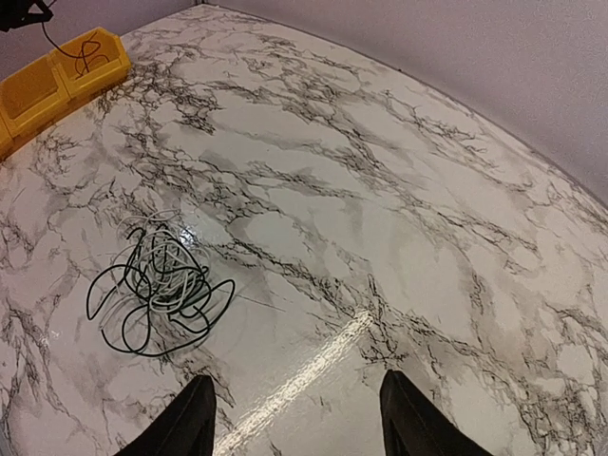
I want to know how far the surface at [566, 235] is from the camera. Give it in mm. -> ~300 mm
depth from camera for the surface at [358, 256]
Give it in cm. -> ~28.9 cm
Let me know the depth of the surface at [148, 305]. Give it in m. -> ~0.253 m
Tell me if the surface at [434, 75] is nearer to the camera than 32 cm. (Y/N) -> N
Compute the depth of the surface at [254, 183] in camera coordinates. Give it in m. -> ~0.340 m
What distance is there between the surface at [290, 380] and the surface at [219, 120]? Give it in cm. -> ~32.5 cm
